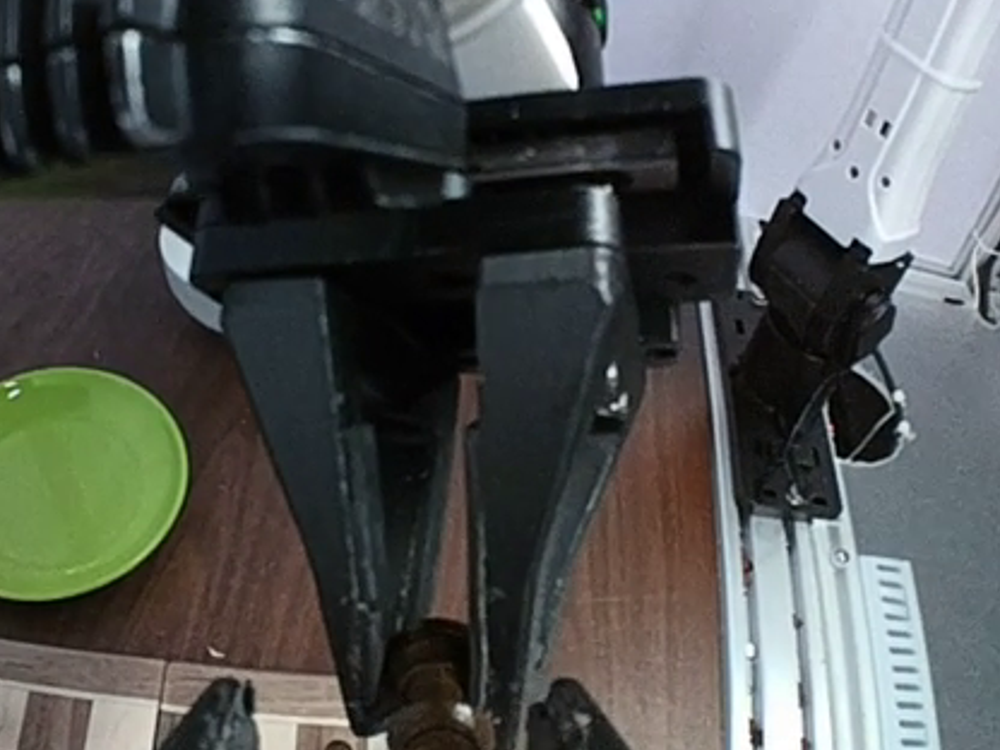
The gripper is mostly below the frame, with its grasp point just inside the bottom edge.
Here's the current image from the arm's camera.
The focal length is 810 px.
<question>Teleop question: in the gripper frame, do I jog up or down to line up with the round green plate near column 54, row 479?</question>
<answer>You'd move down.</answer>
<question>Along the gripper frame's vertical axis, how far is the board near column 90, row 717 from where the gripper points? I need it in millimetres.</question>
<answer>It's 196 mm down.</answer>
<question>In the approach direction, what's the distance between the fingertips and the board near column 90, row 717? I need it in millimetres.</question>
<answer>132 mm or so.</answer>
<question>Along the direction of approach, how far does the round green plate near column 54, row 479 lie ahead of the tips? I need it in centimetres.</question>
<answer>About 26.4 cm.</answer>
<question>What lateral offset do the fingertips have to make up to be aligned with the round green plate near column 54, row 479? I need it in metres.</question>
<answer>It's 0.184 m left.</answer>
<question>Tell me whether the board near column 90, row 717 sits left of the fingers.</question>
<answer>yes</answer>
